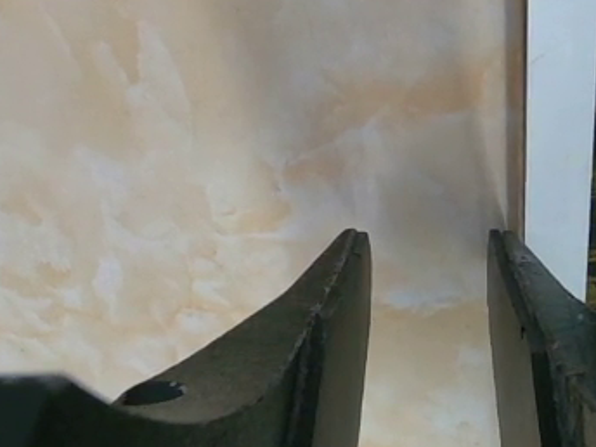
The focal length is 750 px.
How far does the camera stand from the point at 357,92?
14.7 cm

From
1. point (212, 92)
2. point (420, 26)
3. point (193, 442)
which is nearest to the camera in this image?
point (193, 442)

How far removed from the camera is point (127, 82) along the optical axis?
0.555 feet

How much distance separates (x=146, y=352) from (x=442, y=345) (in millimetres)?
79

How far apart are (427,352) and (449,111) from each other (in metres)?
0.056

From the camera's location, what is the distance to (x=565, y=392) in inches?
2.86

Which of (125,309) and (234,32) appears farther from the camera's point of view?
(125,309)

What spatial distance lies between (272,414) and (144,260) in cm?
12.5

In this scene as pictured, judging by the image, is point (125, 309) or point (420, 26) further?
point (125, 309)

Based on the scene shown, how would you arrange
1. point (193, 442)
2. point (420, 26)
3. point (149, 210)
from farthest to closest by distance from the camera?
1. point (149, 210)
2. point (420, 26)
3. point (193, 442)

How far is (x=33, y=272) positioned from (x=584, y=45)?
149 millimetres

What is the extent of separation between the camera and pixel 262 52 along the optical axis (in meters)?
0.152

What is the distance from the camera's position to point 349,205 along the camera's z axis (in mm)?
159

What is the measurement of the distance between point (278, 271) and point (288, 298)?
0.213 ft

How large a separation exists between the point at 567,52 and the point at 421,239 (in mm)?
50

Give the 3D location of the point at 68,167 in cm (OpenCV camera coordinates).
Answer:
(-5.2, -1.4, 18.6)

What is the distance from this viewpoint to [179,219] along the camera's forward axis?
7.06 inches

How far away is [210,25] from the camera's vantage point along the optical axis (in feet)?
0.507

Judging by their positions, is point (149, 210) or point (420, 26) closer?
point (420, 26)

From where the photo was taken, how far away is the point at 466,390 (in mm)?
166

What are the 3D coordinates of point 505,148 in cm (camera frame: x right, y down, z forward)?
(4.0, -1.4, 13.9)

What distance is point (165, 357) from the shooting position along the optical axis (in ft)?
0.656

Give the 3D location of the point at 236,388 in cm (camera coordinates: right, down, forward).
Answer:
(-0.6, 1.6, 7.7)
